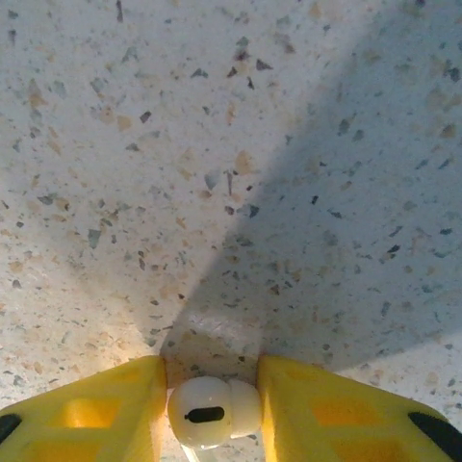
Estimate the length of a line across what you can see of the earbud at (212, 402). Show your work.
Physical size ≈ 1.5 cm
Edge pixels: (206, 376), (223, 442)
Size in the image = √((223 - 206)² + (442 - 376)²) = 68 px
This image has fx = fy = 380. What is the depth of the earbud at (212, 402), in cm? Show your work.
Distance from the camera = focal length · physical size / size in the image = 380 · 1.5 / 68 = 8.4 cm
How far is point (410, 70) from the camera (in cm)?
6.5
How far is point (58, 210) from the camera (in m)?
0.08
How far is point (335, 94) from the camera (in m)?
0.07
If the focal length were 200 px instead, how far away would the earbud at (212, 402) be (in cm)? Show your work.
Distance from the camera = focal length · physical size / size in the image = 200 · 1.5 / 68 = 4.4 cm
